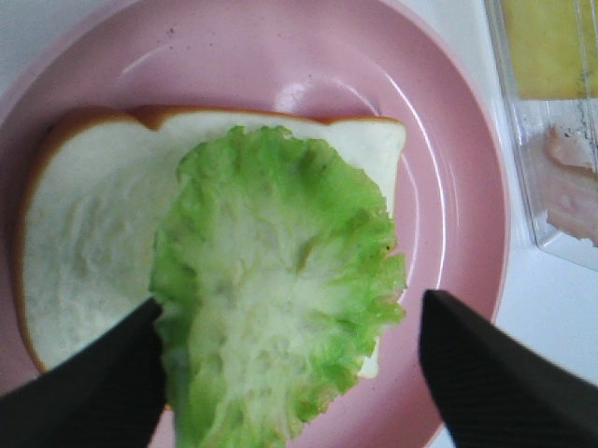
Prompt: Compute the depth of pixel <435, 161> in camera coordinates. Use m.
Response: 0.207 m.

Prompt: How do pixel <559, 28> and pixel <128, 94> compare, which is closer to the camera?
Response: Pixel <128, 94>.

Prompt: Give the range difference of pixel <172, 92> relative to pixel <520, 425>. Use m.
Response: 0.079 m.

